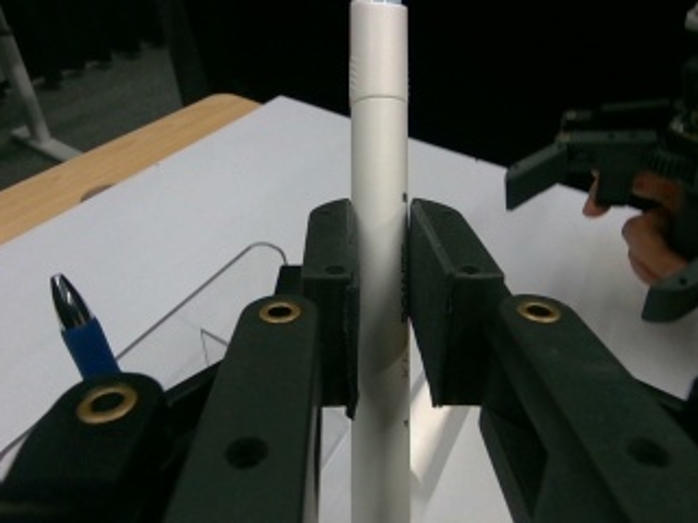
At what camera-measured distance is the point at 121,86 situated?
207.9cm

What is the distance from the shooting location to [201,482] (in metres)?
0.045

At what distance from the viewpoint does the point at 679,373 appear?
0.308 m

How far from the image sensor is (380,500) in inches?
3.99

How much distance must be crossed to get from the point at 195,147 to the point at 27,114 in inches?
56.65

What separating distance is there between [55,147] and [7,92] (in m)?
0.573

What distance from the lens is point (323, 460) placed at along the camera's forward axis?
0.246m

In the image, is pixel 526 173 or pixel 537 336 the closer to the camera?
pixel 537 336

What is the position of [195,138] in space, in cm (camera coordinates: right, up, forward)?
(-16.9, 13.6, 52.0)

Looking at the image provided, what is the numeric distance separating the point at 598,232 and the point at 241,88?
3.198 ft

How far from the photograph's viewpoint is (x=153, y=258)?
0.352 metres

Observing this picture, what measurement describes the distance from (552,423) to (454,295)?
0.085 feet

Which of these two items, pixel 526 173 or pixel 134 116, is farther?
pixel 134 116

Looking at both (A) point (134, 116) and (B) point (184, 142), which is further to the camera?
(A) point (134, 116)

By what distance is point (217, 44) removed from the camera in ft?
3.859

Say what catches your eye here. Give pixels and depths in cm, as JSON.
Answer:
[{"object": "white pen", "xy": [378, 219], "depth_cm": 9.7}]

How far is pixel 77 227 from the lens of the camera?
0.368m

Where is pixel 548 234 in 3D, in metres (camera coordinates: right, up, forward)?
(0.172, 0.023, 0.408)
